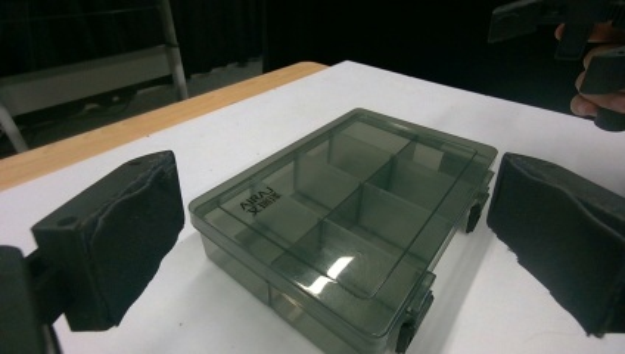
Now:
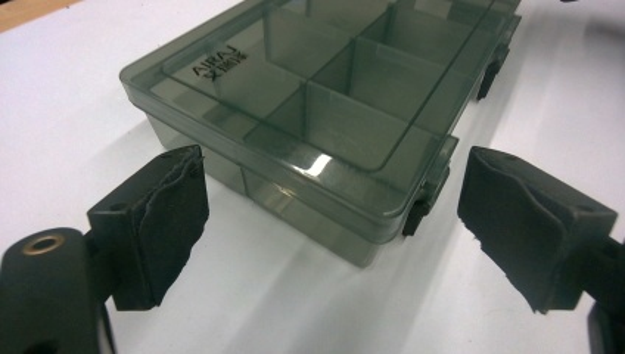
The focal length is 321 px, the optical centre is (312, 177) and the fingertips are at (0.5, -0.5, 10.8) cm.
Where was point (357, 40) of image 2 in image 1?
[364, 185]
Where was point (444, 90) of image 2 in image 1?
[427, 234]
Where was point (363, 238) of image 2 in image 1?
[358, 353]
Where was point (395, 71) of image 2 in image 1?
[393, 211]
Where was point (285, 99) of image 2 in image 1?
[305, 233]
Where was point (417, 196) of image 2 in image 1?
[403, 320]
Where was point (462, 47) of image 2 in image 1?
[445, 197]
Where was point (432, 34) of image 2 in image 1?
[423, 183]
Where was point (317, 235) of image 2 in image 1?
[324, 346]
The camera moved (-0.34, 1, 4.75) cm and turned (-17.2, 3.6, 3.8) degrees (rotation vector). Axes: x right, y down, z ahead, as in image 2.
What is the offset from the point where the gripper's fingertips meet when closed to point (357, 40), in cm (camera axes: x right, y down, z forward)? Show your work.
Same point in image 1: (364, 185)
Lens distortion: small
Without the rotation = (364, 185) rotated by (17.2, -3.6, -3.8) degrees = (342, 84)
Shift in y = 84 - 40 = 44 px
Pixels from centre = 84 - 177 = -93 px
Depth = (focal length * move down - pixels from centre * move ahead) / shift = (321 * 1 - (-93) * 4.75) / 44 = (321 - (-441.75)) / 44 = 762.75 / 44 = 17.3 cm
Right of the camera = (x - centre x) * depth / focal length = (357 - 312) * 17.3 / 321 = 2.4 cm
Down from the camera = (y - centre y) * depth / focal length = (40 - 177) * 17.3 / 321 = -7.4 cm
From the fingertips = (right, down, depth) - fingertips = (2.4, -7.4, 17.3) - (0.5, -0.5, 10.8) = (1.9, -6.9, 6.5) cm
Would closing now pinch that exact spot? no
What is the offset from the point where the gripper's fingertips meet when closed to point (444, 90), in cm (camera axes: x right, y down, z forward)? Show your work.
Same point in image 1: (427, 234)
Lens distortion: small
Without the rotation = (427, 234) rotated by (17.2, -3.6, -3.8) degrees = (404, 130)
Shift in x = 404 - 444 = -40 px
Pixels from centre = 404 - 312 = 92 px
Depth = (focal length * move right - pixels from centre * move ahead) / shift = (321 * (-0.34) - 92 * 4.75) / (-40) = (-109.14 - 437) / (-40) = -546.14 / (-40) = 13.7 cm
Right of the camera = (x - centre x) * depth / focal length = (444 - 312) * 13.7 / 321 = 5.6 cm
Down from the camera = (y - centre y) * depth / focal length = (90 - 177) * 13.7 / 321 = -3.7 cm
From the fingertips = (right, down, depth) - fingertips = (5.6, -3.7, 13.7) - (0.5, -0.5, 10.8) = (5.1, -3.2, 2.9) cm
Would closing now pinch that exact spot? no
